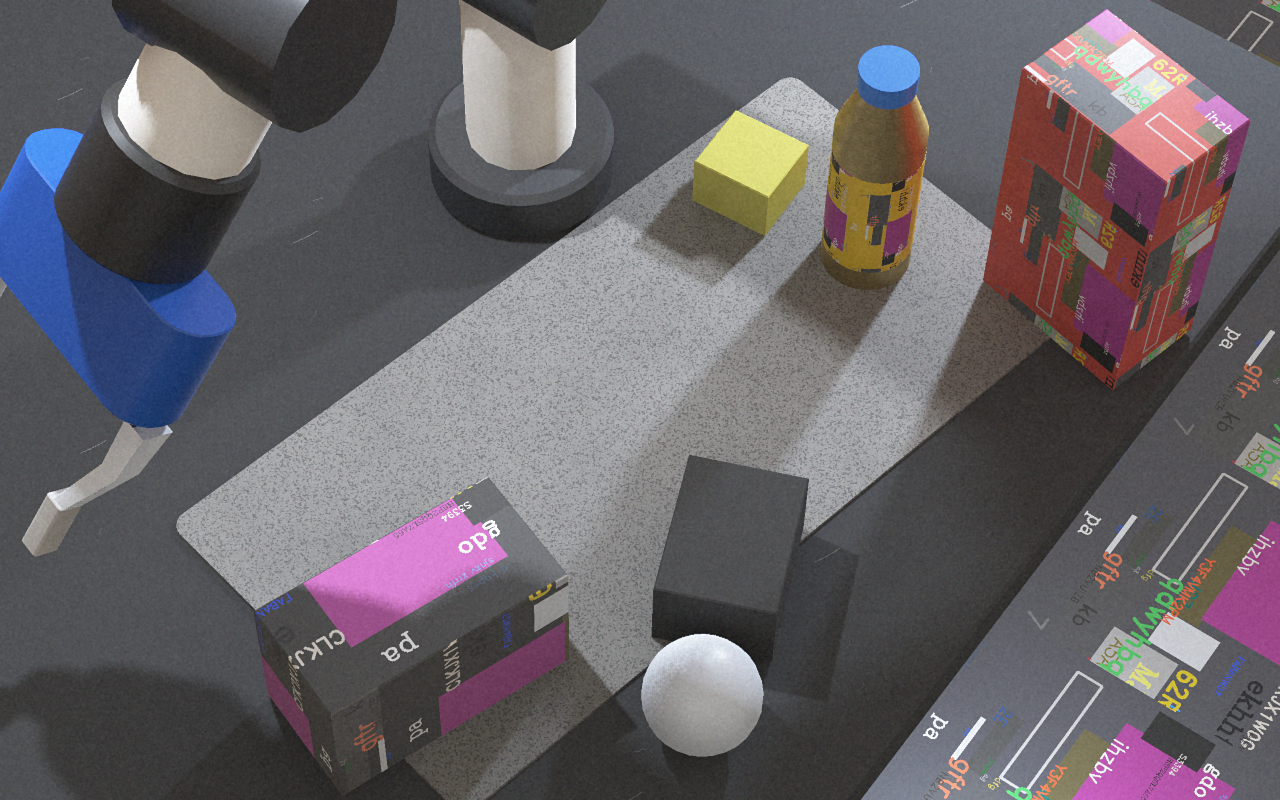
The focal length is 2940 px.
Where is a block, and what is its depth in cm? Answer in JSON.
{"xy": [750, 172], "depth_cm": 153.8}
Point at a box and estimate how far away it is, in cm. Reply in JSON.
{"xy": [1112, 197], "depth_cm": 140.5}
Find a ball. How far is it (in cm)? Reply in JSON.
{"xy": [702, 695], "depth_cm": 133.8}
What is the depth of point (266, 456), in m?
1.471
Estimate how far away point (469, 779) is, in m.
1.369
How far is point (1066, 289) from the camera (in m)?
1.482
